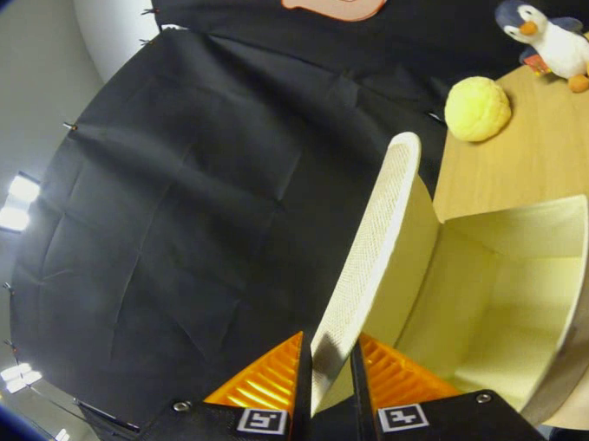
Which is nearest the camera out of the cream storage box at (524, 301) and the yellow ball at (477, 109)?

the cream storage box

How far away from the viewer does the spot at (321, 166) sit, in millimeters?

999mm

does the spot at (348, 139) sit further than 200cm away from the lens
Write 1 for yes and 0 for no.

0

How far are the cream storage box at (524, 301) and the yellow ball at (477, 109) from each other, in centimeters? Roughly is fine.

43cm

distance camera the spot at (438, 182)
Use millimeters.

691mm

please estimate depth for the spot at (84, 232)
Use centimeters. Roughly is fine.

82cm

